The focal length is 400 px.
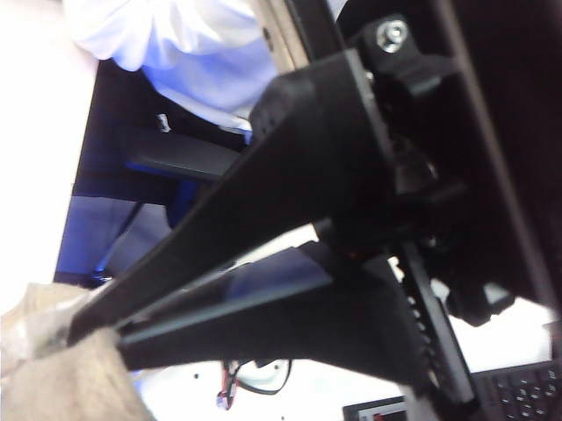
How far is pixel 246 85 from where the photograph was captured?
64.5 centimetres

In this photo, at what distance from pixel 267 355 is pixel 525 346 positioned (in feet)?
2.057

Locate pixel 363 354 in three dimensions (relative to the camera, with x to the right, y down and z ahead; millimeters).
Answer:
(16, 30, 85)

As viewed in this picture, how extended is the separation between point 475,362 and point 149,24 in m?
0.626

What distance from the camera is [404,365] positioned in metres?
0.083

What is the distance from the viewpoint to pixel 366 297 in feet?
0.268

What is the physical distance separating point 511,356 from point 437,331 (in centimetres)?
60.2

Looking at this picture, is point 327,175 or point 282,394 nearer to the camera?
point 327,175

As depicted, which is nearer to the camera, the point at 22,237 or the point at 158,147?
the point at 22,237

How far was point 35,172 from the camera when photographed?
15.54 inches

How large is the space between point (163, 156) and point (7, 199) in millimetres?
252

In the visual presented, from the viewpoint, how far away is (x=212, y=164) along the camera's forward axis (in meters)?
0.649

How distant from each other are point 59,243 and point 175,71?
32.7 centimetres

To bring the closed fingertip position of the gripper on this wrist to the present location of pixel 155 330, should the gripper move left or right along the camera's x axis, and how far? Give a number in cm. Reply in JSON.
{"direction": "left", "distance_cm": 2.0}

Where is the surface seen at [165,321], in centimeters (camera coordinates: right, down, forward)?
(-2.7, 2.4, 8.9)

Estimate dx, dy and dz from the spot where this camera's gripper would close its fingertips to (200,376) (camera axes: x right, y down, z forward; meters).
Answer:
(-0.078, 0.126, 0.302)

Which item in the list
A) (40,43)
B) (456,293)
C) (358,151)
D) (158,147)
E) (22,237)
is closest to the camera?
(358,151)

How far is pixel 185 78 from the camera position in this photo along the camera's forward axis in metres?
0.607

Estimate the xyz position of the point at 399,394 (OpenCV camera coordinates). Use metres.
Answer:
(0.143, 0.237, 0.519)

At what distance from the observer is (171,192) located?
840 mm

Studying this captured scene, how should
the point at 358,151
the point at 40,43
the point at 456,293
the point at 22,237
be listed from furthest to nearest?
the point at 40,43, the point at 22,237, the point at 456,293, the point at 358,151

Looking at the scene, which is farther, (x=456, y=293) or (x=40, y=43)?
(x=40, y=43)

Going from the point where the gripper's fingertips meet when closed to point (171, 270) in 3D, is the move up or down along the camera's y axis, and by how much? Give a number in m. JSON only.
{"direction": "up", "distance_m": 0.025}

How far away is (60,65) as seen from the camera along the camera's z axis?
0.467 m

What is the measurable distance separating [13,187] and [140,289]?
37.0cm

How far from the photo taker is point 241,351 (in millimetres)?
88

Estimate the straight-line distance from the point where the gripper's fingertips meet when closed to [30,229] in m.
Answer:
0.356
